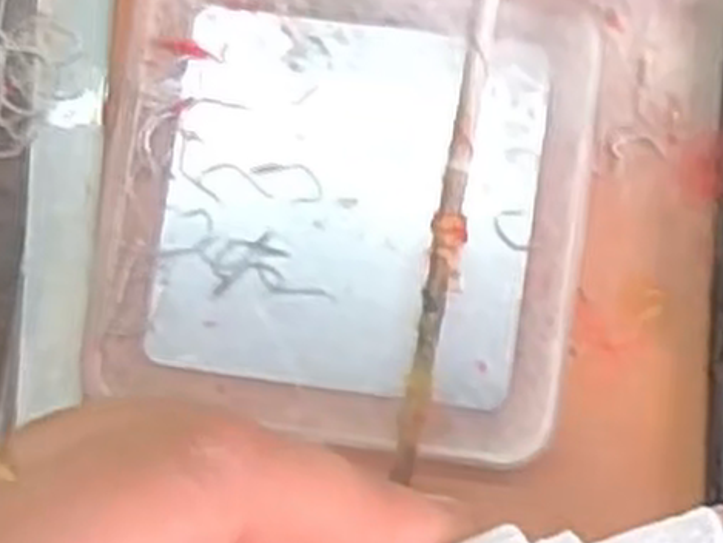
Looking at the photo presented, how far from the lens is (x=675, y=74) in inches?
11.09

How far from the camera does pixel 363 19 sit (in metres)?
0.284

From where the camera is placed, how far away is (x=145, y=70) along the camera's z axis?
285 mm

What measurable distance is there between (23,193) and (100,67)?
3.5 cm

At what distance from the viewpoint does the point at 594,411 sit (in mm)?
273

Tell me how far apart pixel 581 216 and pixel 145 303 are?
0.101 meters

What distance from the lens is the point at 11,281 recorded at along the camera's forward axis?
0.287 metres

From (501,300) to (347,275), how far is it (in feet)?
0.116

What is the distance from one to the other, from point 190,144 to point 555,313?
0.093m

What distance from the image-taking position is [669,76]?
0.282 metres

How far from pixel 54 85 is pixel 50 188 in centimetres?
2.5

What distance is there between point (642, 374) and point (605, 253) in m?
0.029

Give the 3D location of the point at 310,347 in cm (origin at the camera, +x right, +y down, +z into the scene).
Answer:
(-1.2, 1.7, 27.6)

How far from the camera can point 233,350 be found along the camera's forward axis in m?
0.277

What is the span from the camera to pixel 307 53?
284mm

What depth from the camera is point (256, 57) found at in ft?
0.937

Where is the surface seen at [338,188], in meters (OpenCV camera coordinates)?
(-0.005, -0.019, 0.281)

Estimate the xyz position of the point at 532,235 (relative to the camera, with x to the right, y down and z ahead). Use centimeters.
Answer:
(3.9, -0.8, 27.8)
